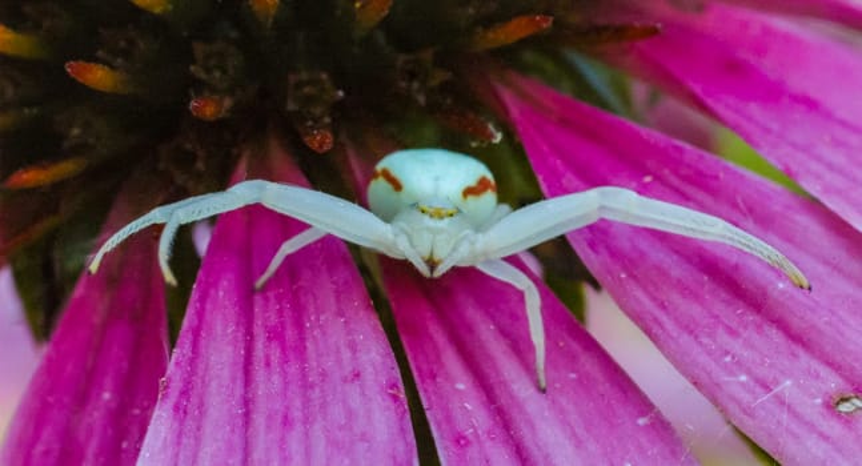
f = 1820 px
(1) what is distance of the spider at pixel (446, 224) to the camera
Give it in centimeters. Round it. Spell it out.
Solution: seven centimetres
(2) What depth would a depth sensor at the camera report for the point at (260, 393) in centimeters? Round it. Spell it out.
Solution: seven centimetres
(3) For this image, determine the depth of the point at (251, 333). Give it in centimeters. Round it. Spell it out.
Solution: seven centimetres
(4) How far from the camera would you say the point at (335, 313) is in centimeters? Round it. Spell it out.
Solution: seven centimetres
